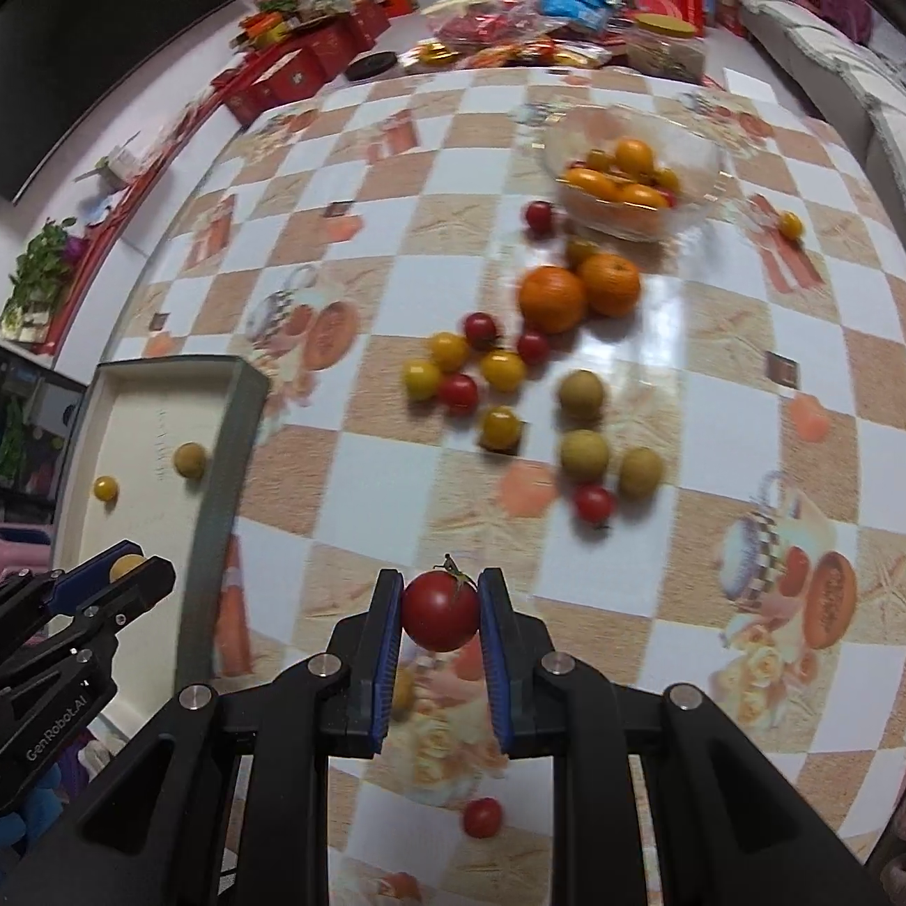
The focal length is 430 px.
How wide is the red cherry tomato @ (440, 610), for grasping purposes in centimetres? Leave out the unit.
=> 2.1
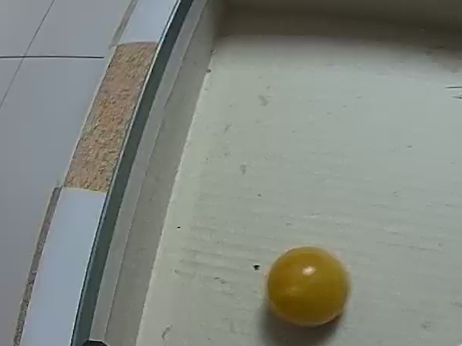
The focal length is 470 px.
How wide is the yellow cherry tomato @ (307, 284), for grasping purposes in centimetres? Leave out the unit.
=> 2.4
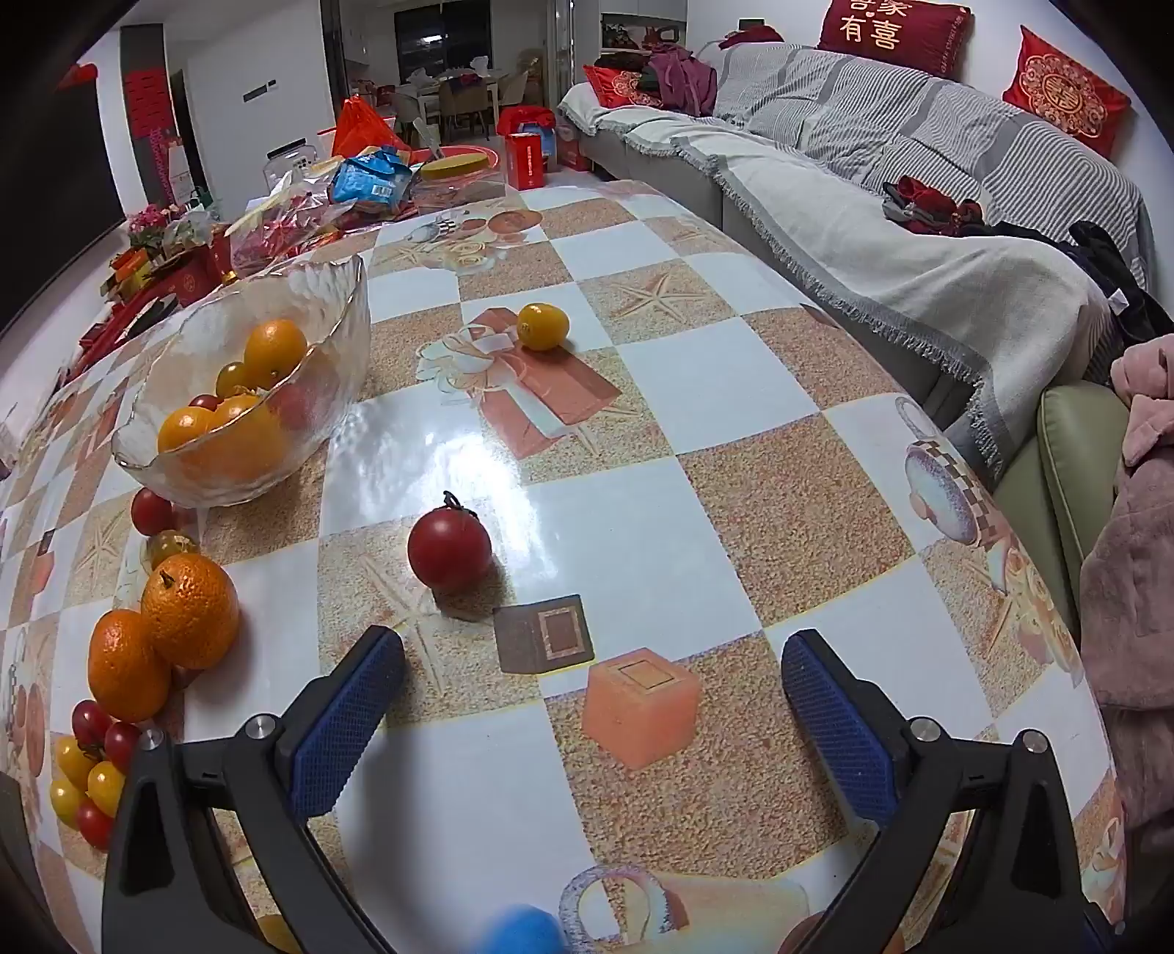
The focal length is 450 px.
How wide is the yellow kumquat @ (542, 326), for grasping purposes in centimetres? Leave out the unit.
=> 2.2
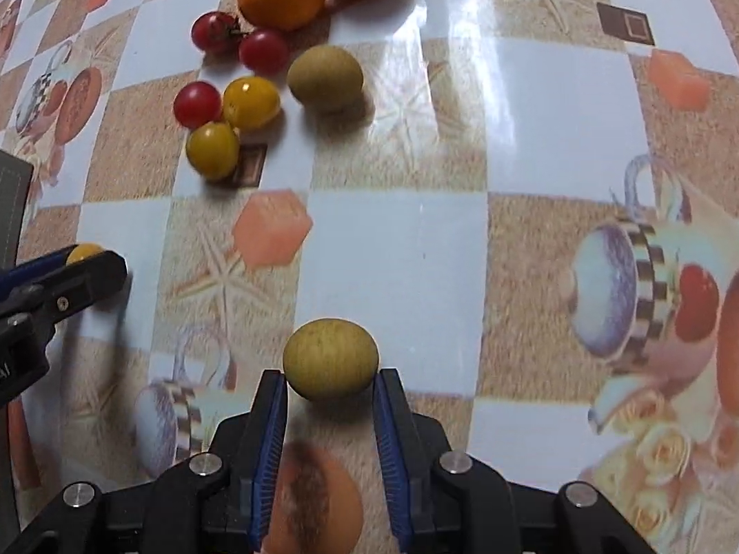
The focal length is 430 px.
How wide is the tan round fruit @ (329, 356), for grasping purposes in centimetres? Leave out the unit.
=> 2.7
